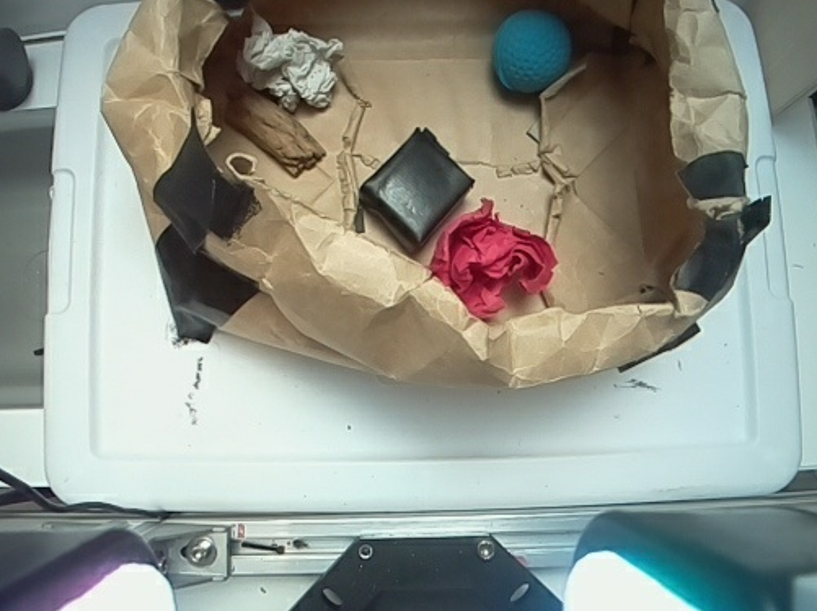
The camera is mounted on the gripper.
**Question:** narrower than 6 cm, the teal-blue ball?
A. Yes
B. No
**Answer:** A

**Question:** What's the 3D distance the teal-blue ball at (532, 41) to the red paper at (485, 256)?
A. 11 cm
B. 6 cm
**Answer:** A

